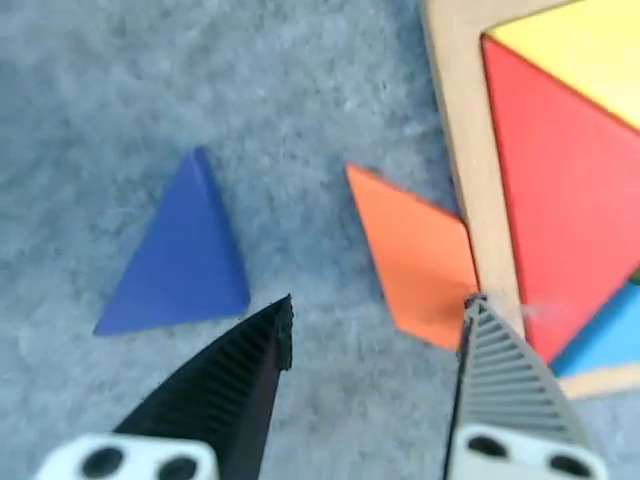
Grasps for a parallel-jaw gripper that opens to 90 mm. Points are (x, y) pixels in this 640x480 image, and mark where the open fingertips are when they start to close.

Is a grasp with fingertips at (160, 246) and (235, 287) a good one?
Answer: No

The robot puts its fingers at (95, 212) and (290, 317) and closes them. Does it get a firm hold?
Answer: Yes

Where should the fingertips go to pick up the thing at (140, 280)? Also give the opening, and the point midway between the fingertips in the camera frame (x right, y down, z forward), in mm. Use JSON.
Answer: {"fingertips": [[103, 216], [285, 313]], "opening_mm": 55, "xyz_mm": [-33, 8, 124]}

